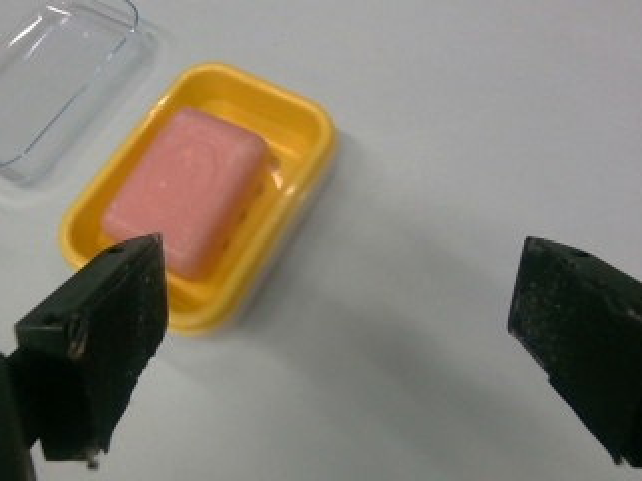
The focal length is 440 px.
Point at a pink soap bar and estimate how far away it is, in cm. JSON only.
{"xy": [189, 187], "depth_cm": 19.8}
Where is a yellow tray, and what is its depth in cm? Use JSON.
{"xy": [215, 89], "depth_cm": 23.6}
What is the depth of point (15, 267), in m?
0.235
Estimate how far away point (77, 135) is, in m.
0.263
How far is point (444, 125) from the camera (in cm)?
25.2
